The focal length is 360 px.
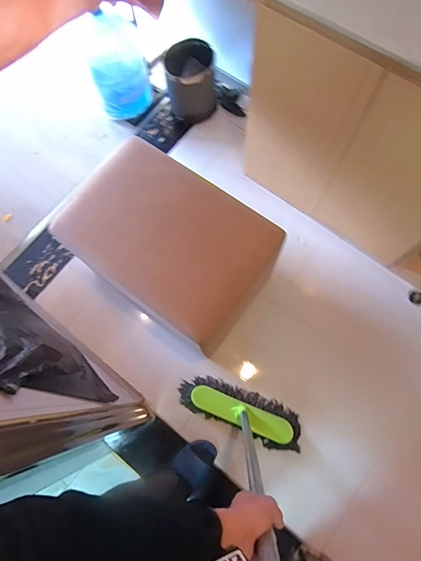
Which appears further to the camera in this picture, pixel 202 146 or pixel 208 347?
pixel 202 146

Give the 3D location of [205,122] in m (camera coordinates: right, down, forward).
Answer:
(-0.023, -0.793, 1.813)

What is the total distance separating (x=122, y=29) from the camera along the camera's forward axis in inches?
60.49

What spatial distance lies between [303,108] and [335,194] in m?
0.354

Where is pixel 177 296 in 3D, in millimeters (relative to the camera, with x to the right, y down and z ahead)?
(-117, 56, 1267)

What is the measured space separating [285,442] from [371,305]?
2.296ft

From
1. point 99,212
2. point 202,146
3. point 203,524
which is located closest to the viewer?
point 203,524

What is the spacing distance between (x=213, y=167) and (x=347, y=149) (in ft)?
2.685

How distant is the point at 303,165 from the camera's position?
4.208 feet

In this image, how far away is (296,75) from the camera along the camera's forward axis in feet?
3.303

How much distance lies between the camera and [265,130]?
1272 mm

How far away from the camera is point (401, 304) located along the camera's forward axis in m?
1.515

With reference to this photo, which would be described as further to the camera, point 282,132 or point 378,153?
point 282,132

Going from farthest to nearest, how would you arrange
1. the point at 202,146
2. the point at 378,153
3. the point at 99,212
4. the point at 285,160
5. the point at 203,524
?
the point at 202,146 → the point at 285,160 → the point at 99,212 → the point at 378,153 → the point at 203,524

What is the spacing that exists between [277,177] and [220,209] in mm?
341

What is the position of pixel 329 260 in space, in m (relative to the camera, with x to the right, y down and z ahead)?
(0.522, -0.090, 1.588)

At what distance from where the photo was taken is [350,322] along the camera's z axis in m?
1.626

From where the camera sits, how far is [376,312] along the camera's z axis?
1.572 m

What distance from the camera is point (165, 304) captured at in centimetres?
127.1

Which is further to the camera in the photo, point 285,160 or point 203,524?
point 285,160

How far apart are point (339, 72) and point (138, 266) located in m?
0.819

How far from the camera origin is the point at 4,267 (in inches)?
61.82

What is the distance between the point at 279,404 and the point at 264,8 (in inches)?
49.65
